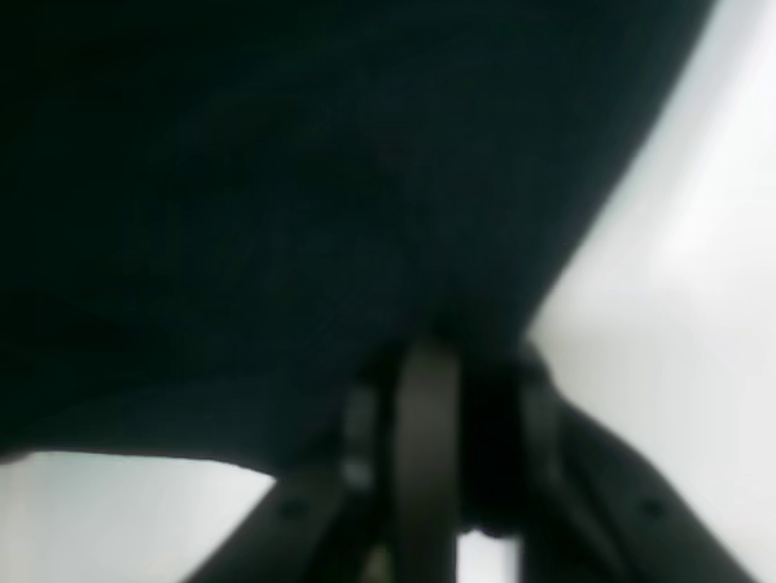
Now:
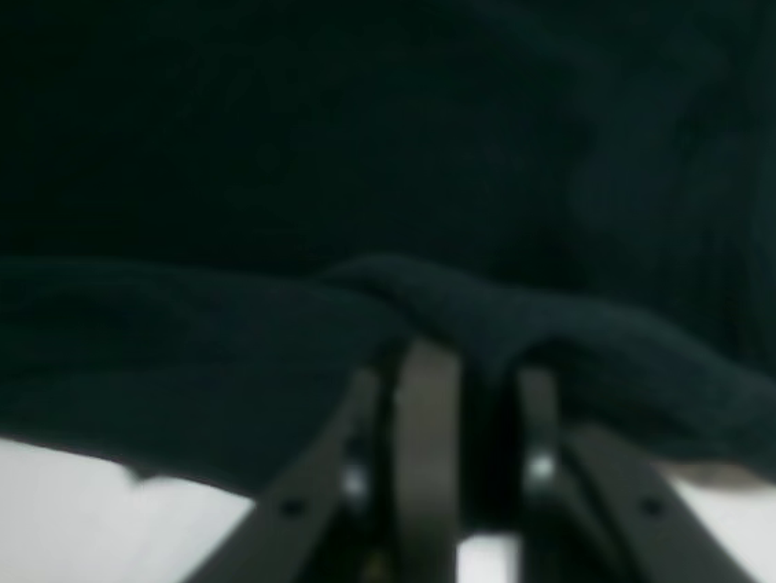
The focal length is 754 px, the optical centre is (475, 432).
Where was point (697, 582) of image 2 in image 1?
on the gripper
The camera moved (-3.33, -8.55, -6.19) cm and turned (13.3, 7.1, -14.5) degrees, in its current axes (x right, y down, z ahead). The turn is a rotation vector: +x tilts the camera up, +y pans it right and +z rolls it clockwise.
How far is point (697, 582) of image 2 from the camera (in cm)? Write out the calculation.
Same point in image 1: it moves with the camera, so can't triangulate
Depth ≈ 7.1 cm
